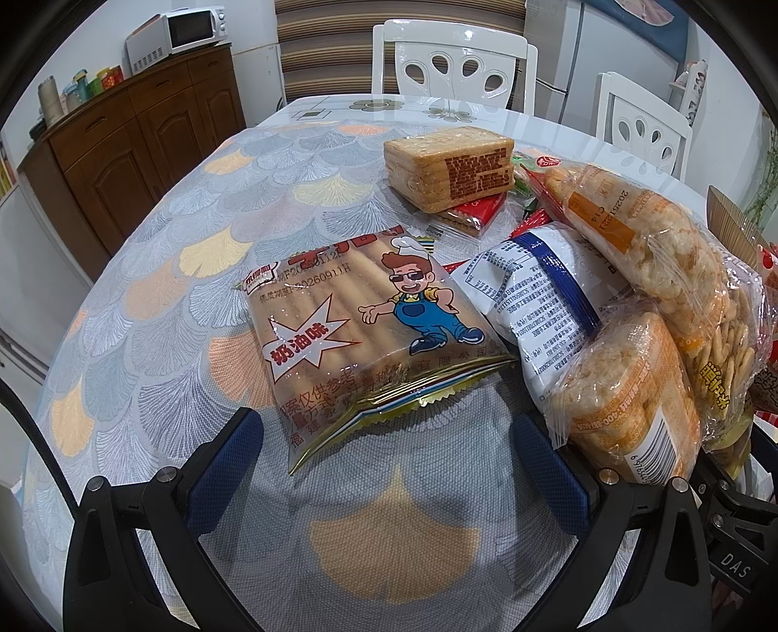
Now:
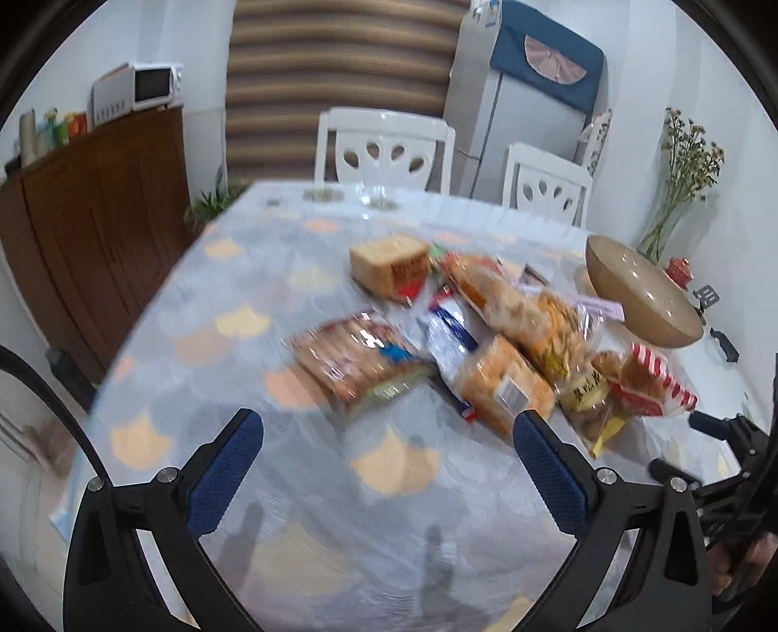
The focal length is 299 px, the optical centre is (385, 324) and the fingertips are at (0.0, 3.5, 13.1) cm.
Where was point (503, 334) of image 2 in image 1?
[660, 307]
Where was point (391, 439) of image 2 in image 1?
[395, 495]
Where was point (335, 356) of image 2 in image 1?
[303, 320]
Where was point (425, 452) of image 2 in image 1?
[459, 531]
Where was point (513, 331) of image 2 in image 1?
[674, 304]
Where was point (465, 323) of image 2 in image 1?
[577, 273]
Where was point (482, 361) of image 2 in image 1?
[623, 371]
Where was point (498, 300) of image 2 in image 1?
[657, 231]
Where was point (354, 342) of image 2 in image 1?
[351, 292]
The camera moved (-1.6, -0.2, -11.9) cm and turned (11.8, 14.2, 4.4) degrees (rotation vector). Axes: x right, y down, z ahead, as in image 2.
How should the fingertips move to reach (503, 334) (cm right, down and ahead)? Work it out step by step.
In image 1: (660, 307)
Lens distortion: too large to triangulate
Depth by eye ≈ 20.3 cm
Right of the camera ≈ 8.5 cm
Down from the camera ≈ 0.7 cm
From the fingertips = (right, down, depth) − fingertips = (8.5, 0.7, 20.3) − (0.0, 3.5, 13.1) = (8.5, -2.8, 7.2) cm
Between the fingers? no
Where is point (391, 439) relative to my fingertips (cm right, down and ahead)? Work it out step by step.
In image 1: (395, 495)
Lens distortion: large, but it mostly cancels out here
Corrected for the turn = (395, 495) rotated by (-11.8, -14.2, -4.4) degrees = (334, 595)
Shift in y = 595 − 439 = 156 px
Pixels from centre = 595 − 324 = 271 px
Depth = (focal length × move down − pixels from centre × move ahead) ÷ shift = (299 × (-0.2) − 271 × (-11.9)) ÷ 156 = (-59.8 − (-3224.9)) ÷ 156 = 3165.1 ÷ 156 = 20.3 cm
Right of the camera ≈ 0.4 cm
Down from the camera ≈ 8.2 cm
From the fingertips = (right, down, depth) − fingertips = (0.4, 8.2, 20.3) − (0.0, 3.5, 13.1) = (0.4, 4.7, 7.2) cm
Between the fingers? no
